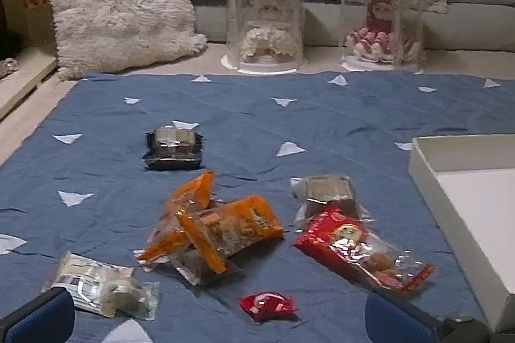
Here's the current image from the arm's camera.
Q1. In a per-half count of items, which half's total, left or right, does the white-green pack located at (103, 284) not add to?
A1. right

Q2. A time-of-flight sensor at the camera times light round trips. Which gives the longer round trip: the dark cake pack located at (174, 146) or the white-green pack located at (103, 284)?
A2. the dark cake pack

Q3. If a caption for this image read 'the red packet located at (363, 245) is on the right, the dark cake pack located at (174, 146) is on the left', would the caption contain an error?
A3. no

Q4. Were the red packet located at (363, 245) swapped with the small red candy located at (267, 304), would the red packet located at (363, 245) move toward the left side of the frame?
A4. yes

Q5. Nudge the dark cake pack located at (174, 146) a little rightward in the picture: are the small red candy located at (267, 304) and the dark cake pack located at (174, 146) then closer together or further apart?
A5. closer together

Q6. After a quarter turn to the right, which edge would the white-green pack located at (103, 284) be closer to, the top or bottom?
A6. top

